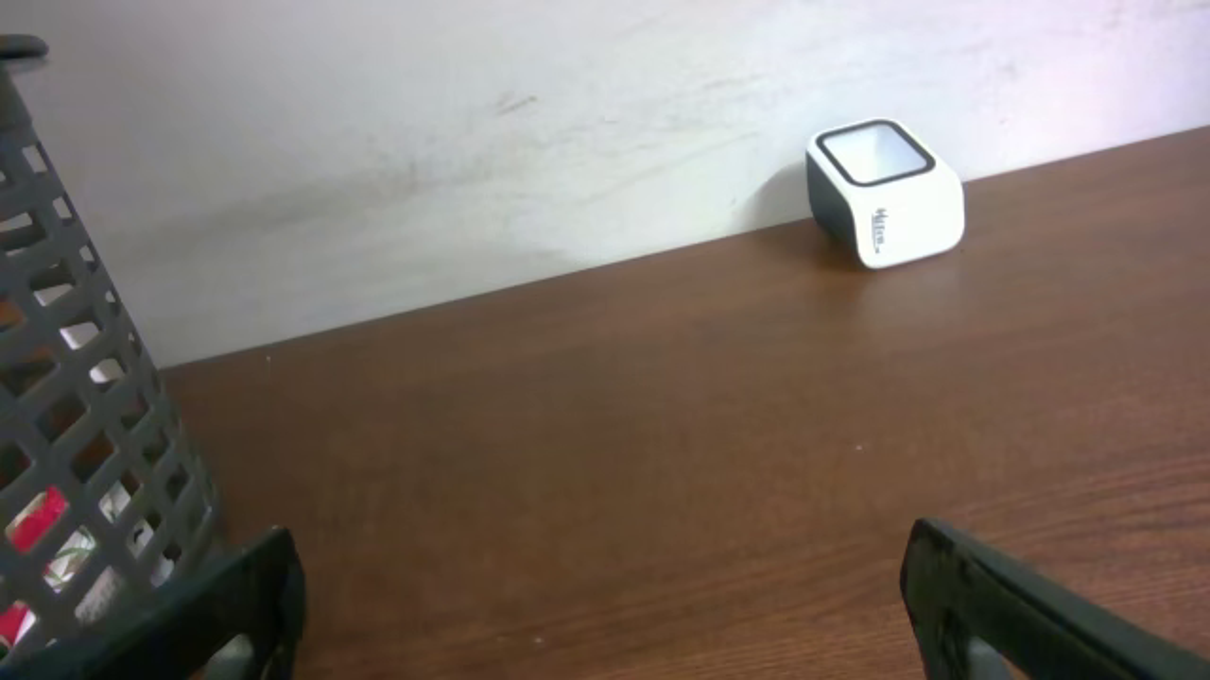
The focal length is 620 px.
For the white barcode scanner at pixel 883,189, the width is 11.8 cm.
